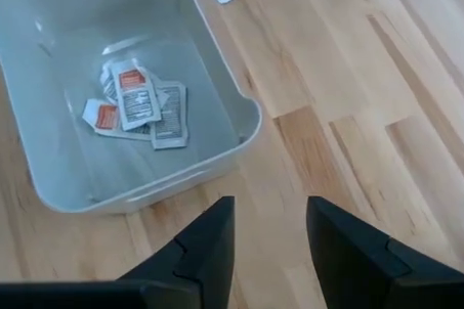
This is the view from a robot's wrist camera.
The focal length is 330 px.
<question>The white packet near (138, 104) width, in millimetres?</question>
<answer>32 millimetres</answer>
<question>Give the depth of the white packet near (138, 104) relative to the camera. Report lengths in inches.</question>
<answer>11.0 inches</answer>
